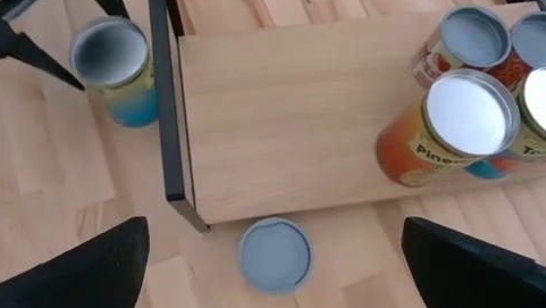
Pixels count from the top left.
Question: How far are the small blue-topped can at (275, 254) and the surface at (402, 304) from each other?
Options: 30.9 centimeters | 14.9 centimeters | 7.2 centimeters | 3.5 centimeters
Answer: 14.9 centimeters

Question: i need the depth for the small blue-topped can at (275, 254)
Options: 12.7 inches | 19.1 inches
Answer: 12.7 inches

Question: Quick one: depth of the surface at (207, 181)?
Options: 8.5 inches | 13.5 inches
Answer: 13.5 inches

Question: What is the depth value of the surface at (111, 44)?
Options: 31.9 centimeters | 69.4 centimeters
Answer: 31.9 centimeters

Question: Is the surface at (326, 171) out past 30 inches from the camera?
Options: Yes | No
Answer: No

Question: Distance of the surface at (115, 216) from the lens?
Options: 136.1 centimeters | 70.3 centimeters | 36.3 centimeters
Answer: 36.3 centimeters

